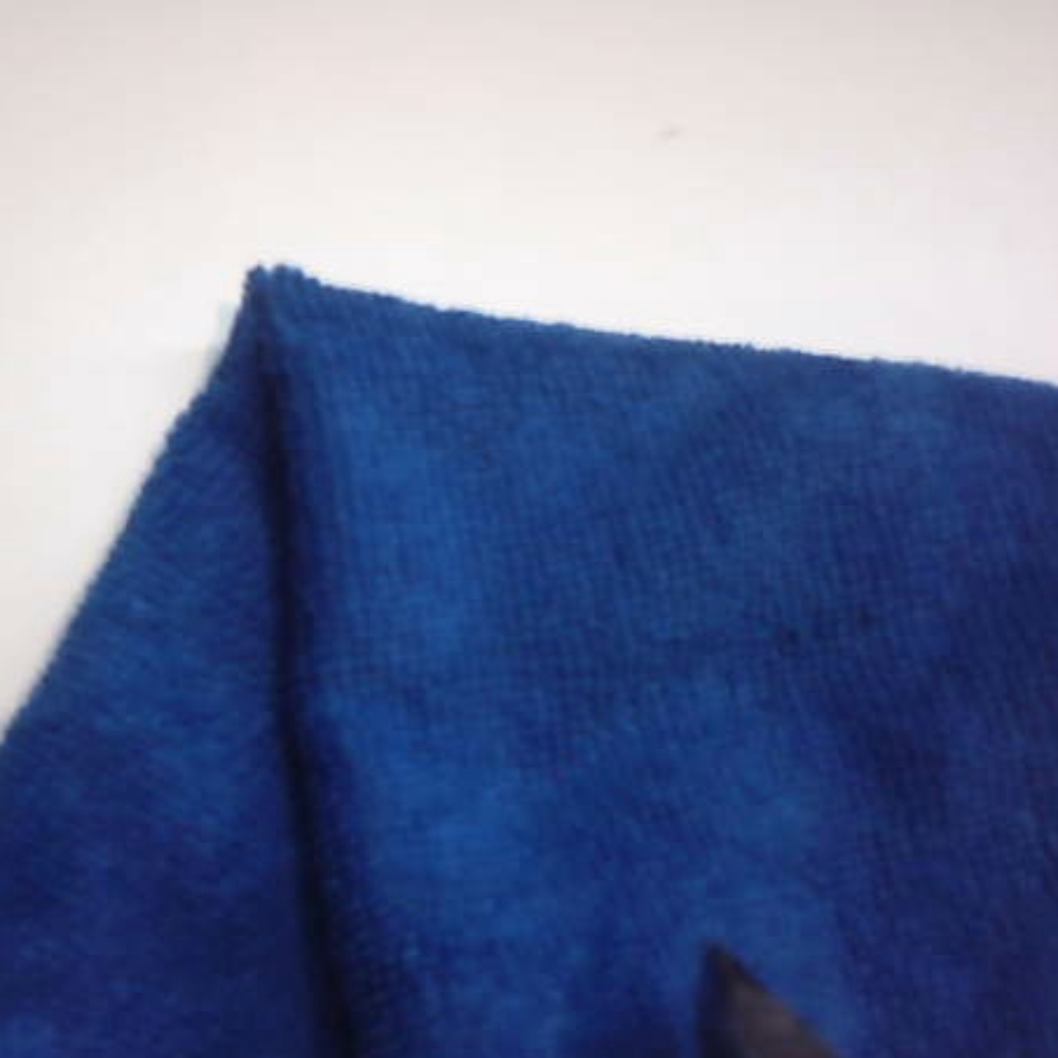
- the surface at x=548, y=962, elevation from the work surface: 0.7 inches
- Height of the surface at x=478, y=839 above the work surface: 0.6 inches
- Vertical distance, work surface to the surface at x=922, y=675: 0.6 inches
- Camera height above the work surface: 5.2 inches
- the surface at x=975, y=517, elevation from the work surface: 0.8 inches
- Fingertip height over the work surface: 1.2 inches
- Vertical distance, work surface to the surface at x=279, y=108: 0.0 inches
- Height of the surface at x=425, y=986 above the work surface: 0.8 inches
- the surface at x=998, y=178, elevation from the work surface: 0.0 inches
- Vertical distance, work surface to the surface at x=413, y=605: 0.6 inches
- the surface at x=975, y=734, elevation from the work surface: 0.6 inches
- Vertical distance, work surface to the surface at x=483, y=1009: 0.8 inches
